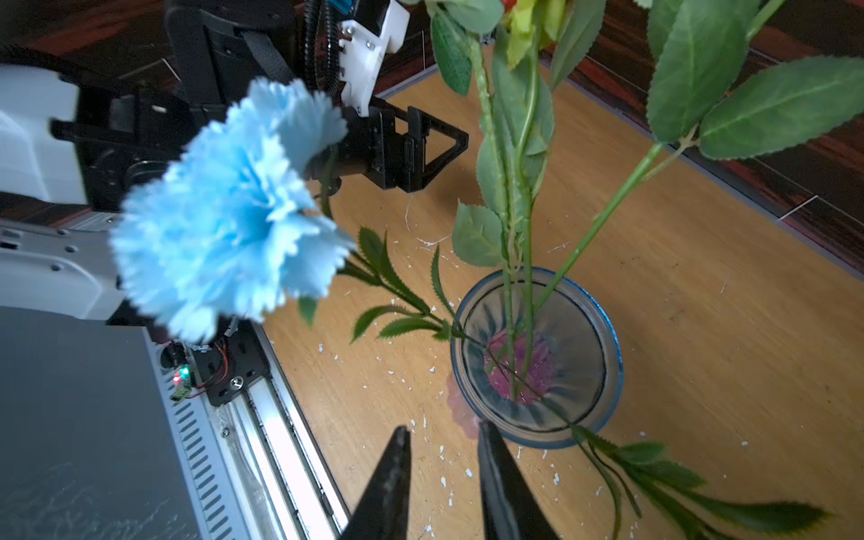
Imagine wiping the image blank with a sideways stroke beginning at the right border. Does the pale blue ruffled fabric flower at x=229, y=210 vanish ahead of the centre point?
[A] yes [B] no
B
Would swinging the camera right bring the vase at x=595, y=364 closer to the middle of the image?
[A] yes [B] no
A
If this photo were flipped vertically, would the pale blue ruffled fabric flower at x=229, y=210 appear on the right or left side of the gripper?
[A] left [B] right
A
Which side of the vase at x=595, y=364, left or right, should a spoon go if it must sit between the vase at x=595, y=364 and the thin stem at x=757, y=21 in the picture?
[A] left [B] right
B
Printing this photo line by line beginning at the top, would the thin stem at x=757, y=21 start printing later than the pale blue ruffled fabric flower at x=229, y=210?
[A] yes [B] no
B
